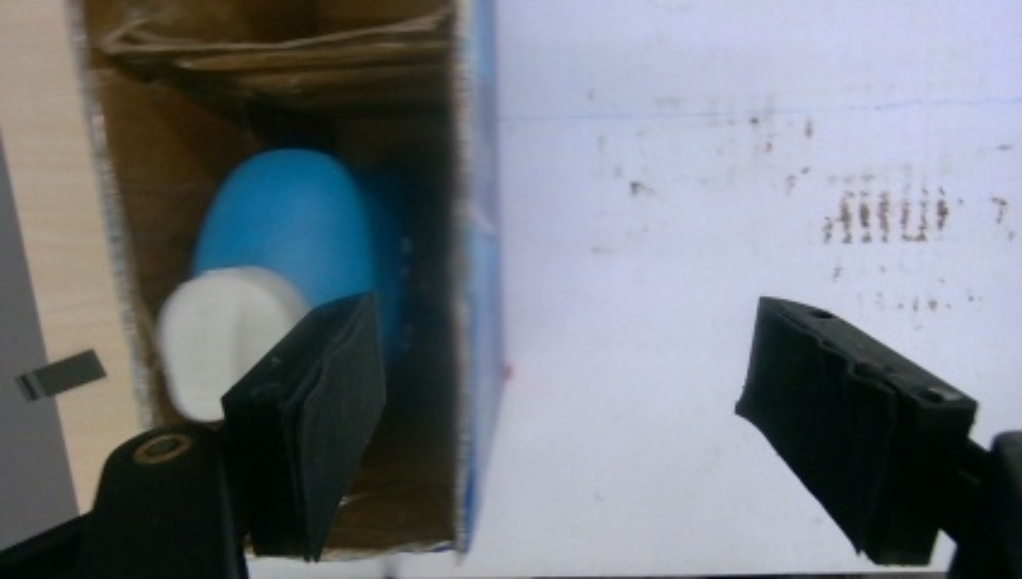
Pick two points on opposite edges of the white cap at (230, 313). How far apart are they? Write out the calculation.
Physical size ≈ 3.2 cm
Opposite edges: (169, 389), (265, 271)
Apparent size = √((265 − 169)² + (389 − 271)²) = 152 px
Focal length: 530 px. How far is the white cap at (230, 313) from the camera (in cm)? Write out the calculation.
Distance from the camera = focal length × physical size ÷ apparent size = 530 × 3.2 ÷ 152 = 11.2 cm
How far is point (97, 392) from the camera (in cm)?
34.8
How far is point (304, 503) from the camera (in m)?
0.069
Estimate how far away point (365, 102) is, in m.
0.234
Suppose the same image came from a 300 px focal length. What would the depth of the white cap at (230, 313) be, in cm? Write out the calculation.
Distance from the camera = focal length × physical size ÷ apparent size = 300 × 3.2 ÷ 152 = 6.3 cm
